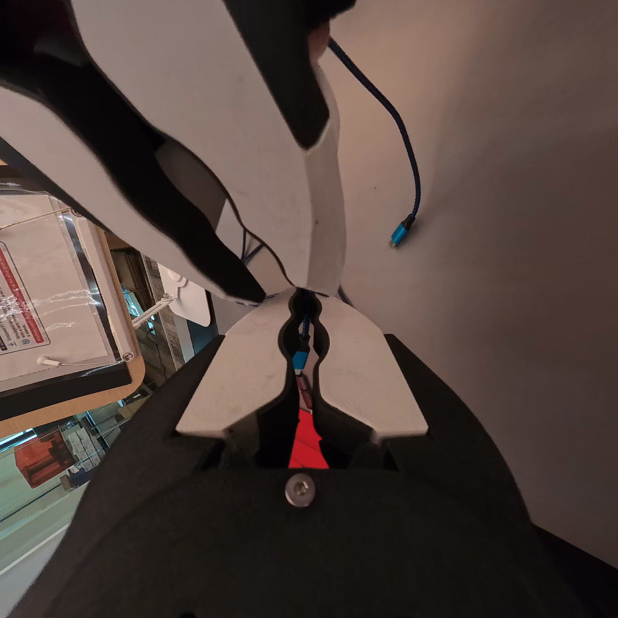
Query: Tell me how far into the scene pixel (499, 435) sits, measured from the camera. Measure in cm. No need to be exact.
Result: The camera is 22 centimeters from pixel (499, 435).
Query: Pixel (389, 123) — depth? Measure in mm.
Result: I'd estimate 194 millimeters.
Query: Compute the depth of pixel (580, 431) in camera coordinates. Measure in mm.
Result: About 181 millimeters.
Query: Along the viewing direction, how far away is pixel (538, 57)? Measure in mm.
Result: That's 140 millimeters.
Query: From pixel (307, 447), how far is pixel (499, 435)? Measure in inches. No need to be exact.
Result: Approximately 8 inches.
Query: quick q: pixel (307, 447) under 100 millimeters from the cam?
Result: Nope.
